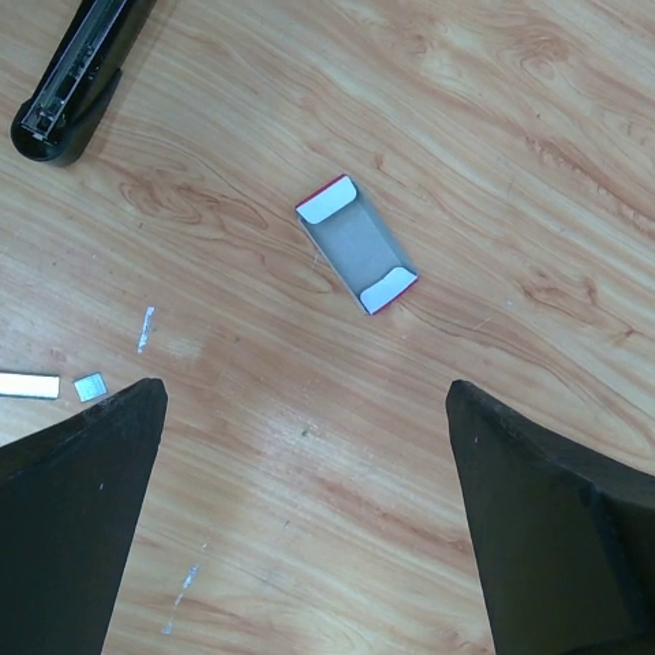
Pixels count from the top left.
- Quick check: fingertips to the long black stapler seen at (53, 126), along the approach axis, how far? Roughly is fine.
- Approx. 16 cm.
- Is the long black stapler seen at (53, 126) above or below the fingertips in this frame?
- Above.
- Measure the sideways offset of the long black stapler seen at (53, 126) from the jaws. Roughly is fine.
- Left: 13 cm.
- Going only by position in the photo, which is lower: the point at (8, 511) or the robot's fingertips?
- The point at (8, 511).
